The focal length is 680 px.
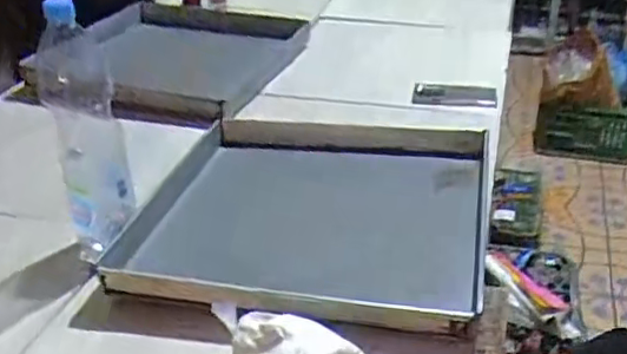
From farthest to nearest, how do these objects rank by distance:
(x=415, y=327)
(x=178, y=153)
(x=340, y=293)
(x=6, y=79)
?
1. (x=6, y=79)
2. (x=340, y=293)
3. (x=178, y=153)
4. (x=415, y=327)

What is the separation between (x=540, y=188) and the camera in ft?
8.333

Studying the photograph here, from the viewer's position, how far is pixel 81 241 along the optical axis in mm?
939

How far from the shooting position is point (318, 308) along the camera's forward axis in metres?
0.761

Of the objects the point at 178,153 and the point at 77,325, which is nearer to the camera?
the point at 77,325

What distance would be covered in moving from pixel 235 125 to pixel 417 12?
1.549 metres

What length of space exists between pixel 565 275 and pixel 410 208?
13.57 inches

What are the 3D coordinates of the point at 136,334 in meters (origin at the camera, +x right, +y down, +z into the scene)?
(-0.204, 0.182, 0.794)

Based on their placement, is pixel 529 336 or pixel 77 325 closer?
pixel 77 325

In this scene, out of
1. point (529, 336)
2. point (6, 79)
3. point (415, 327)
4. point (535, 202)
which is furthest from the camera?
point (535, 202)

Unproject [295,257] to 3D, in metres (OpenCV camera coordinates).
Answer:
(-0.040, 0.181, 1.525)

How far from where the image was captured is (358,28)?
1789 mm

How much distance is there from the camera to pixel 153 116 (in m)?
1.270

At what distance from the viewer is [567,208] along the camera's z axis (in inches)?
102.59

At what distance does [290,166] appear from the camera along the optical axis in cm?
125.2

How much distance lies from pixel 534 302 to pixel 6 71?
169.7 cm

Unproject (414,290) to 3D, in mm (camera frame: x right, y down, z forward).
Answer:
(237, 267, 1586)

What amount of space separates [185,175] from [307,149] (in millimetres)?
279

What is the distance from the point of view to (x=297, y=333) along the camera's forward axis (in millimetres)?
697

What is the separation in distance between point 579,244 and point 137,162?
1.739 meters

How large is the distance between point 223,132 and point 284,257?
1.391 feet

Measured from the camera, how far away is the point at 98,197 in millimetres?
888

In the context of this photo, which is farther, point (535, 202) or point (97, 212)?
point (535, 202)
